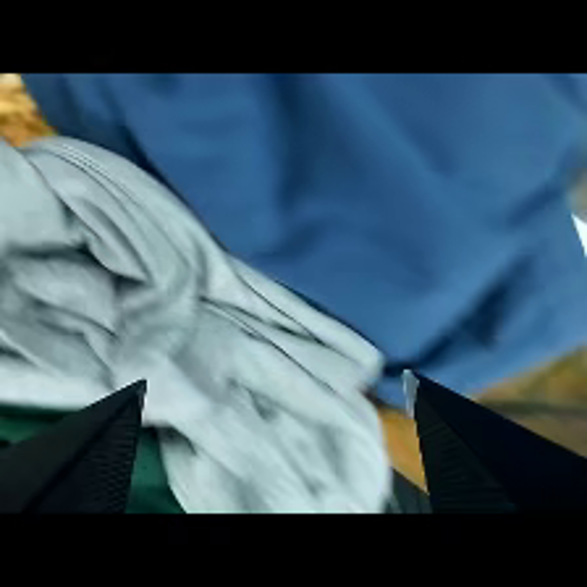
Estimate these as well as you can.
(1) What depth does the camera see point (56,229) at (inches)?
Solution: 11.9 in or so.
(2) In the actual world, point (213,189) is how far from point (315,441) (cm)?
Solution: Around 15.2 cm, point to point.
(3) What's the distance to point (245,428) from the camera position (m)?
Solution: Close to 0.349 m.
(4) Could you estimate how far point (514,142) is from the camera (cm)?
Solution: Looks like 30.7 cm.
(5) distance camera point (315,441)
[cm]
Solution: About 35.6 cm from the camera.
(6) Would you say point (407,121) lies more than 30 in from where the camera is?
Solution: Nope
